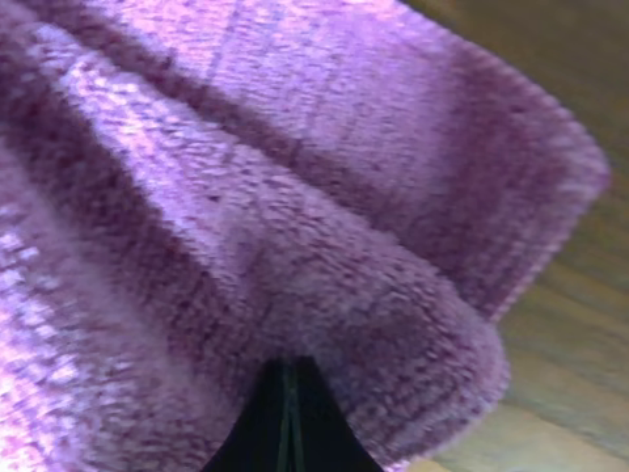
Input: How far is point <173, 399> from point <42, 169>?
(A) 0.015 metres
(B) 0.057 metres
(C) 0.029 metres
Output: (B)
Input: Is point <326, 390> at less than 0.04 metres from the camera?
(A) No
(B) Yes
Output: (A)
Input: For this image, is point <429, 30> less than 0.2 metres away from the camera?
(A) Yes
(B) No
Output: (A)
